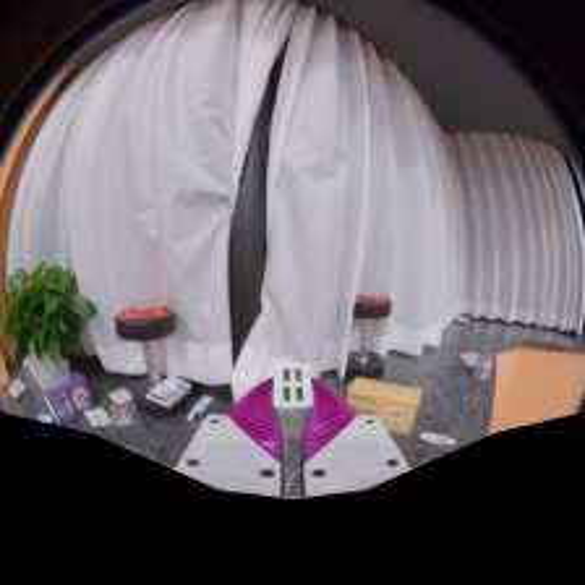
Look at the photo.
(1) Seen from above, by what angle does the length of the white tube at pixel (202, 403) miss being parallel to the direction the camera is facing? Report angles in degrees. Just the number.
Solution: 7
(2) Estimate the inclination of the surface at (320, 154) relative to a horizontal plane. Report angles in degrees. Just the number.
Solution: 82
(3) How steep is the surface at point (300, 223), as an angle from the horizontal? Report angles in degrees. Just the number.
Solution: 85
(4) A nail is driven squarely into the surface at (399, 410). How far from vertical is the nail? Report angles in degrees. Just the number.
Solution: 88
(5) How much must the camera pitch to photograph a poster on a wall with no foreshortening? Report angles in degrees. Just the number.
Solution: 8
